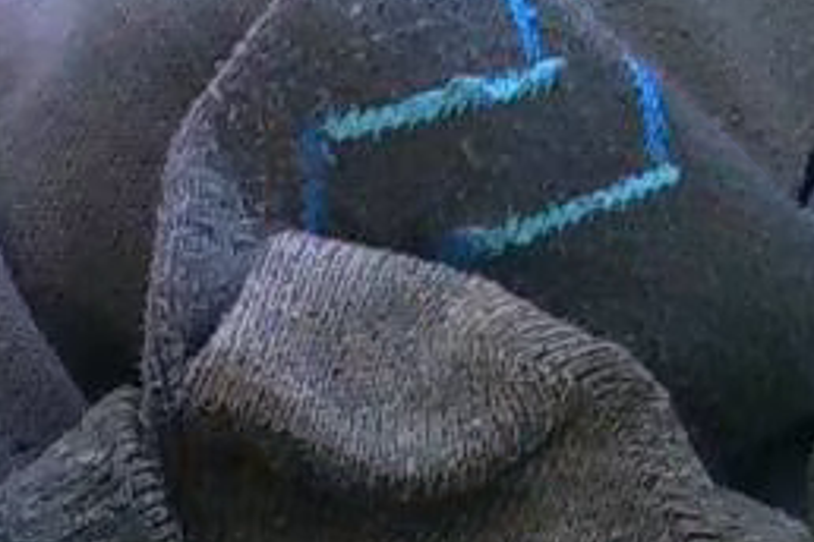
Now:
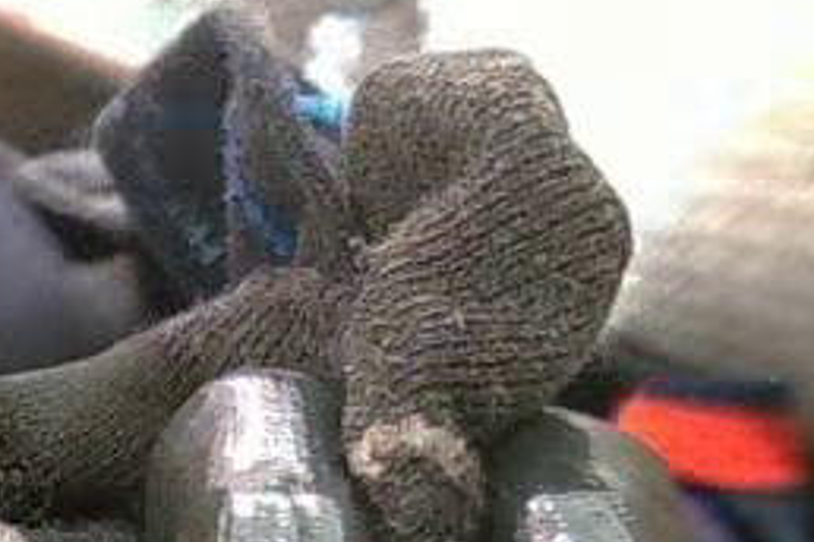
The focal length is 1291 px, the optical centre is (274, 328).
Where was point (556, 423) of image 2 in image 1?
on the gripper
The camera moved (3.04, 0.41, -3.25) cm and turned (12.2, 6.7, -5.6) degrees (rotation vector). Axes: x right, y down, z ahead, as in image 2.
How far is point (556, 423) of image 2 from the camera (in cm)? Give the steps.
Same point in image 1: it moves with the camera, so can't triangulate
Depth: about 8.8 cm
